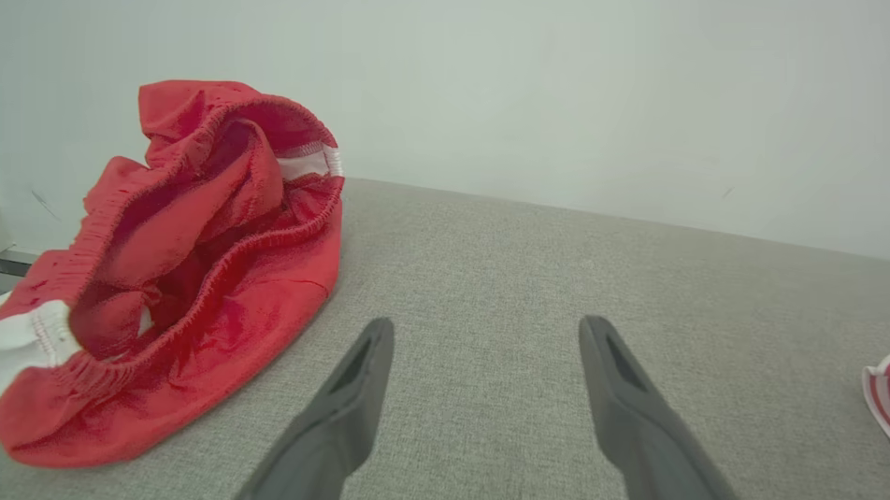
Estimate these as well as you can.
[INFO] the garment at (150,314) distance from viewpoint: 209 mm
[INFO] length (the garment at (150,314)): 203 mm
